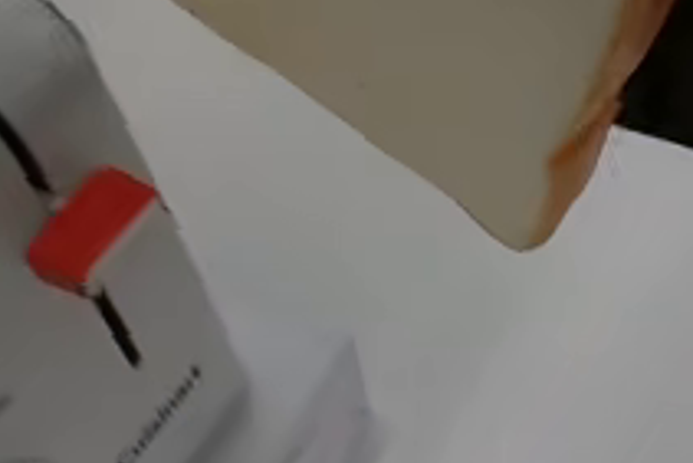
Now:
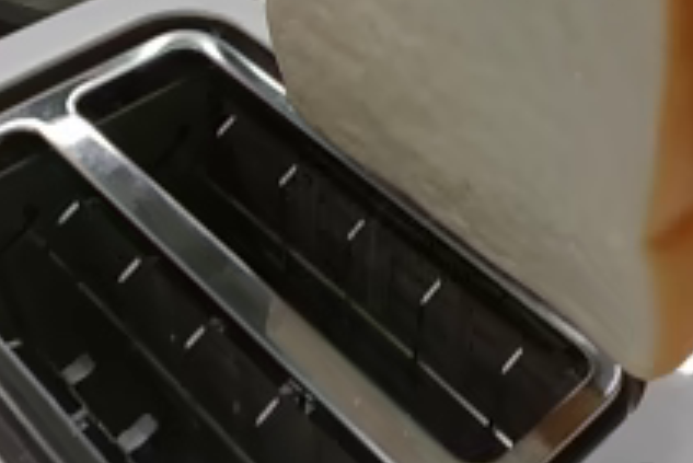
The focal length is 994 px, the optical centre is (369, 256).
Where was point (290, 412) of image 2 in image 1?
out of view
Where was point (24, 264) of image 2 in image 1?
out of view
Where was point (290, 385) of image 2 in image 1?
out of view
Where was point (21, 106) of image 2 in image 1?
out of view
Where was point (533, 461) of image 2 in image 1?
out of view
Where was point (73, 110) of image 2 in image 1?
out of view
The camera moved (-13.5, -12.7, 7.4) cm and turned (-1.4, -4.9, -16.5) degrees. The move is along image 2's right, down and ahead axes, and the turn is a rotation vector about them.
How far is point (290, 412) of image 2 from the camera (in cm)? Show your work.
Match in image 1: out of view, so can't triangulate
Estimated depth ≈ 19.9 cm
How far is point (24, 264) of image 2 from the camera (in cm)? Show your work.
Match in image 1: out of view, so can't triangulate
Estimated depth ≈ 24.6 cm
